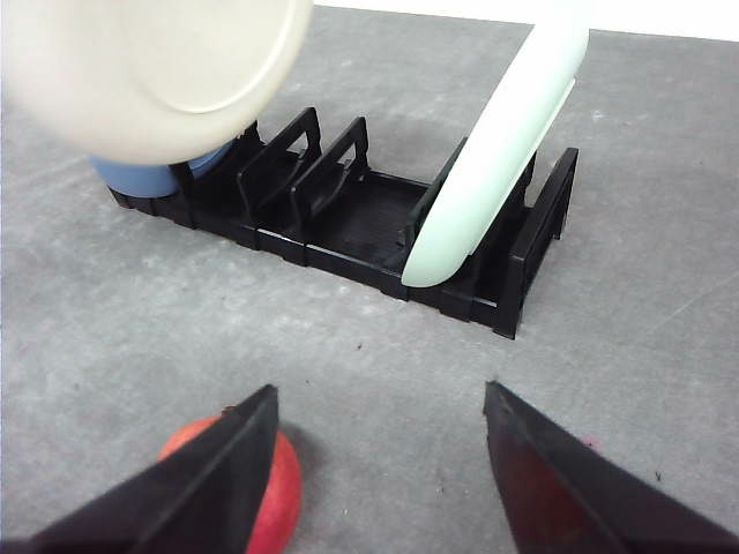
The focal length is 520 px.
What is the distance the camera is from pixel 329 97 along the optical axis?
602 millimetres

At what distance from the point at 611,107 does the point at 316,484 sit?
450 mm

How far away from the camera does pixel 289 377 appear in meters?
0.36

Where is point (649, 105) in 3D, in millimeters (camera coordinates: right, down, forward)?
(267, -168, 520)

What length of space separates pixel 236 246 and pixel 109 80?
0.22 m

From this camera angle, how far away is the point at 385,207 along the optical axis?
45.8cm

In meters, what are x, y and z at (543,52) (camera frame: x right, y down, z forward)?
(0.075, -0.102, 0.240)

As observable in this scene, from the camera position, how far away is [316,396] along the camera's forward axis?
1.134 ft

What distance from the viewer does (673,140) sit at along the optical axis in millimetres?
479

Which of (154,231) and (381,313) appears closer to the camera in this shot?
(381,313)

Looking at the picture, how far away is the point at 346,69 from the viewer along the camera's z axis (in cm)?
64.3

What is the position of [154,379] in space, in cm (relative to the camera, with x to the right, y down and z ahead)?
(-15.8, 7.3, 36.9)

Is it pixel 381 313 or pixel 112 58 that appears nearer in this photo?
pixel 112 58

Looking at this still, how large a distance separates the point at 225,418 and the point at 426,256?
19.5cm

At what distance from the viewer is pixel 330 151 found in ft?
1.31

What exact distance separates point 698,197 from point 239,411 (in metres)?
0.44

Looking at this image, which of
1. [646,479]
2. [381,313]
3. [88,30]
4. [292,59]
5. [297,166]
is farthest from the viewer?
[297,166]

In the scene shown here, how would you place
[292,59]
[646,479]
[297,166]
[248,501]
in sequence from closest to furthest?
[248,501] → [646,479] → [292,59] → [297,166]

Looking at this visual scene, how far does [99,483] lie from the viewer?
0.32m

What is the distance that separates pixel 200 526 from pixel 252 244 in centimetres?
37.5

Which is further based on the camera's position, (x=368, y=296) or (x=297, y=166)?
(x=297, y=166)

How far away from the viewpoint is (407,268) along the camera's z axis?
29.8 centimetres

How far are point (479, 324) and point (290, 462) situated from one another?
16.4 centimetres
